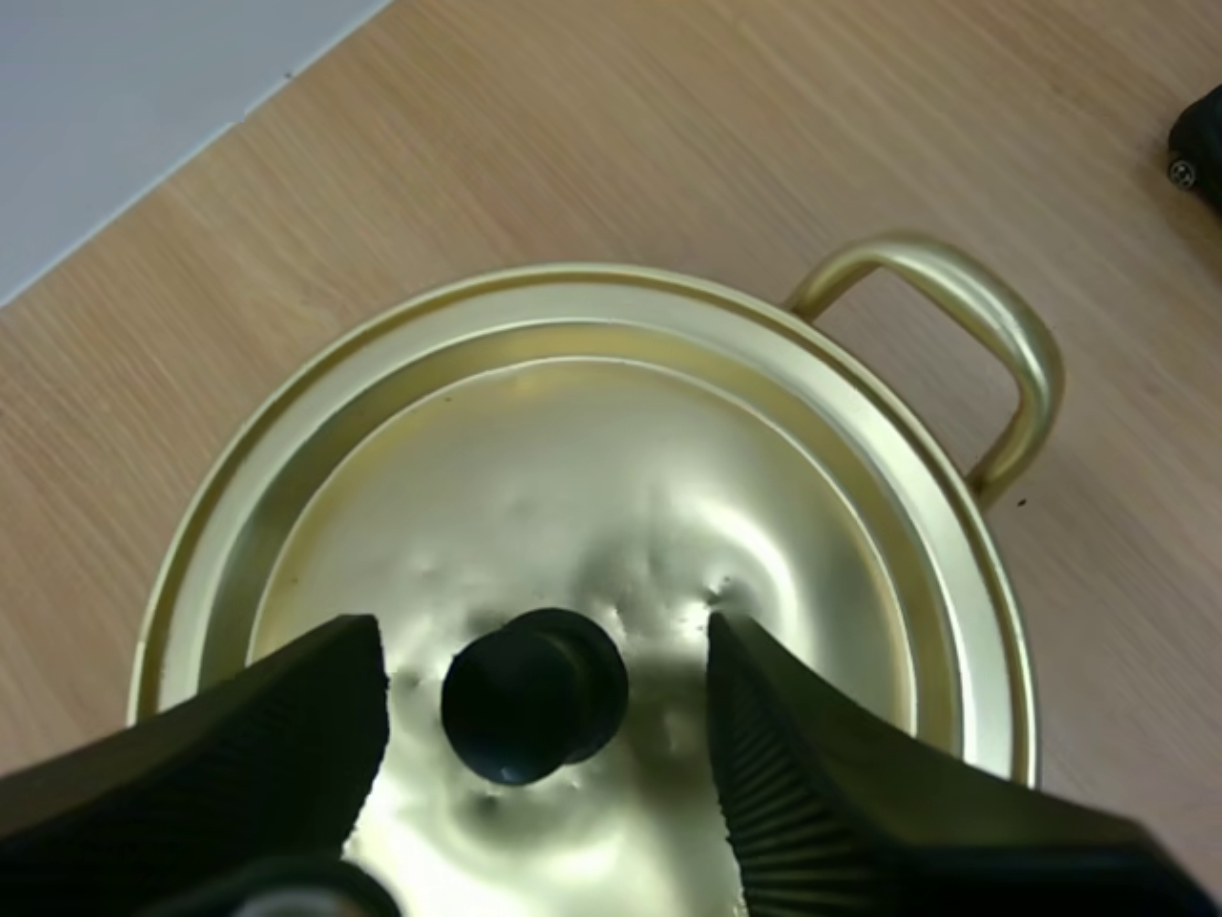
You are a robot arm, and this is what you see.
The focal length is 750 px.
width across the black knob: 3.3 cm
the black knob z distance from camera: 11.6 cm
